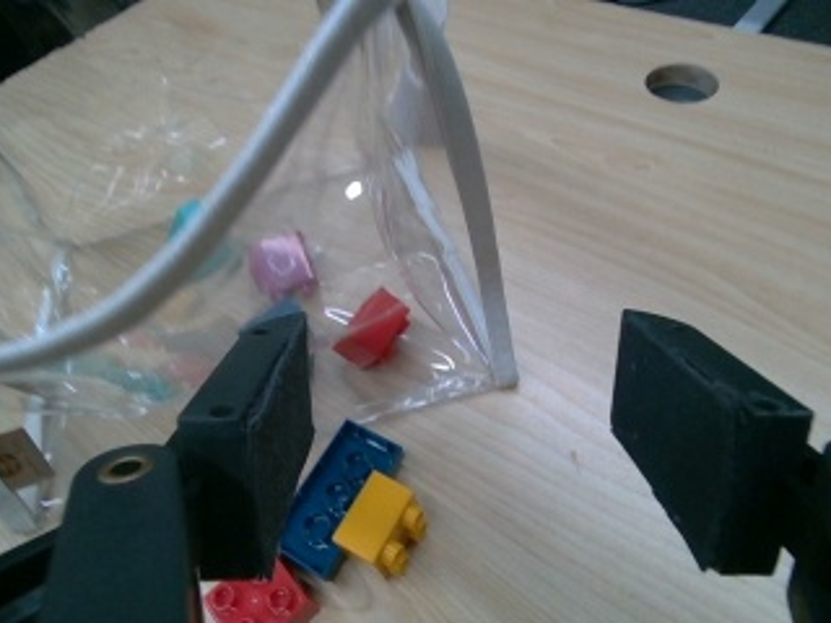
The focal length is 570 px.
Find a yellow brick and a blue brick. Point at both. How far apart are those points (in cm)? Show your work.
Yellow brick: at (383, 520), depth ~ 21.7 cm
Blue brick: at (338, 494), depth ~ 25.1 cm
Difference across the image ~ 2.2 cm
Depth difference = 25.1 - 21.7 = 3.4 cm
Distance = sqrt(difference across the image**2 + depth difference**2) = sqrt(2.2**2 + 3.4**2) = 4.0 cm
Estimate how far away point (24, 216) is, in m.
0.41
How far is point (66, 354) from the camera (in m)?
0.10
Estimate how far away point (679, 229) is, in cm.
32.4
